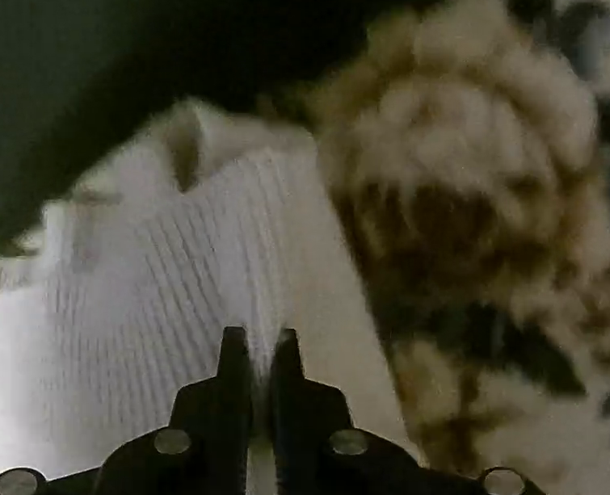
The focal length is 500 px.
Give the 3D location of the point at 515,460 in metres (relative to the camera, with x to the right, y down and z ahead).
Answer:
(0.079, 0.080, 0.159)

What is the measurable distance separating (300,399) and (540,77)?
132mm

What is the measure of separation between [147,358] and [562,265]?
0.137 m

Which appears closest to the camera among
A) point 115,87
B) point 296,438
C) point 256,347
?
point 296,438

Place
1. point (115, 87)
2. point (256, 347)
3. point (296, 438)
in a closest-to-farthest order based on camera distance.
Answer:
point (296, 438), point (256, 347), point (115, 87)

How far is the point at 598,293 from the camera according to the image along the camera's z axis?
0.481ft

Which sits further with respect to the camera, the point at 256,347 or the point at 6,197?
the point at 6,197

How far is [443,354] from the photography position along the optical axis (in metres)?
0.170

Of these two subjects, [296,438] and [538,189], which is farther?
[538,189]

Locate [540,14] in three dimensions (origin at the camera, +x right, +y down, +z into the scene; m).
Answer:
(0.086, -0.079, 0.145)

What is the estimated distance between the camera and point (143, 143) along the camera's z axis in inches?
5.76

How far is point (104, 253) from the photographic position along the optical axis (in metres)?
0.148

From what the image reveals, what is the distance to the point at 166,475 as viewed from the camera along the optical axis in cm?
6.9

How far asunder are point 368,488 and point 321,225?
74 mm

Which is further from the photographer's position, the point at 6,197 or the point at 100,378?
the point at 6,197

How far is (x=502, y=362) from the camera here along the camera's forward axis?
0.161 meters

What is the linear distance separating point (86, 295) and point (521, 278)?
0.147 m

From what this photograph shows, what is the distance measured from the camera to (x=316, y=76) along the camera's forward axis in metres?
0.176

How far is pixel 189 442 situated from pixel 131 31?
0.464ft

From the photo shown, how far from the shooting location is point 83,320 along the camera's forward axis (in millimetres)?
150

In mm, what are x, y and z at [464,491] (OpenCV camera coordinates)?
(27, 40, 70)

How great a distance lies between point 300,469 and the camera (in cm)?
7.6

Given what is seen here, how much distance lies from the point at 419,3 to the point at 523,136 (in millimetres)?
61
